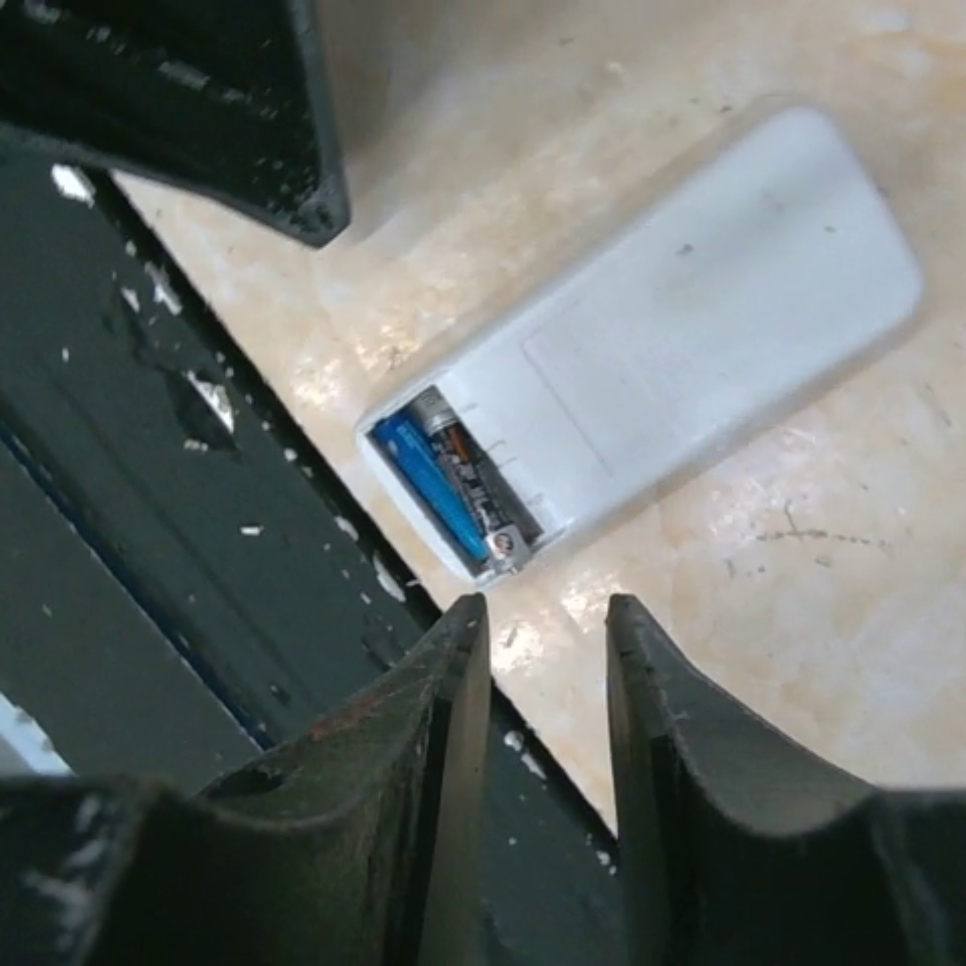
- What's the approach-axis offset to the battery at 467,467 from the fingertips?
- around 0.059 meters
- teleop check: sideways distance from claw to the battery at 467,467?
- 0.021 meters to the left
